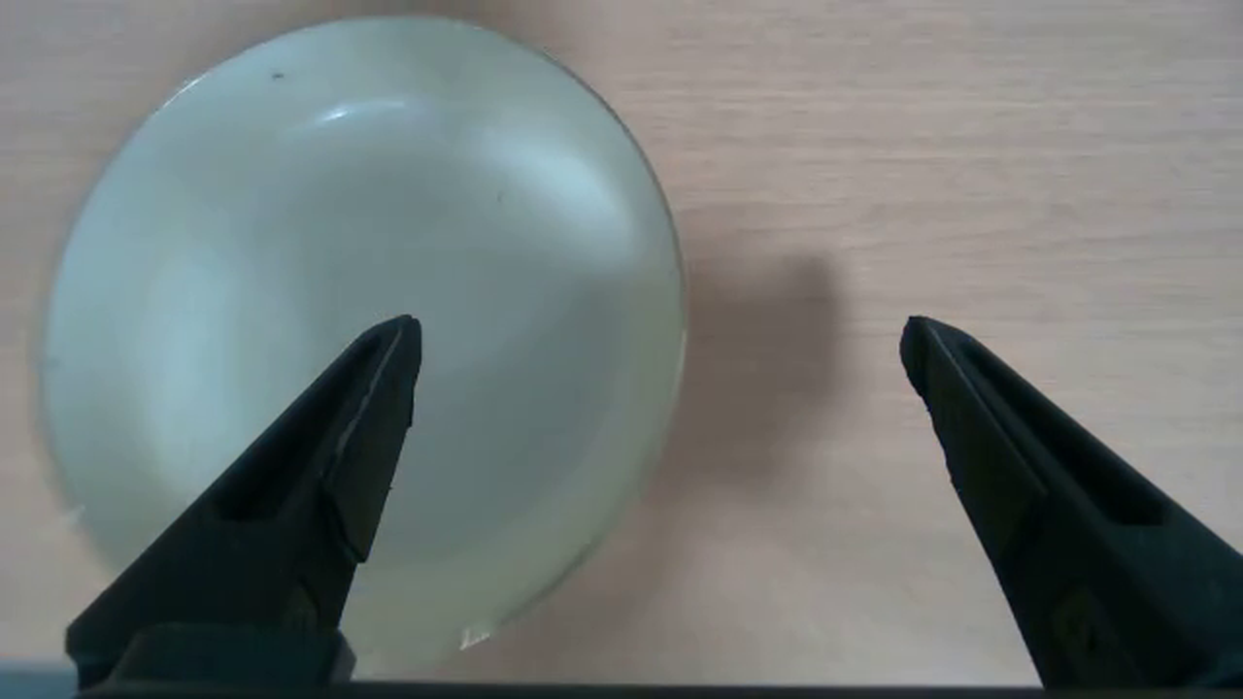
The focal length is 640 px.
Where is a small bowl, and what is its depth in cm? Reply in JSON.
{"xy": [389, 195], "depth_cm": 17.7}
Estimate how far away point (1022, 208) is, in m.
0.17
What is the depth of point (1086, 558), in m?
0.07
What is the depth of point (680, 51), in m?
0.19
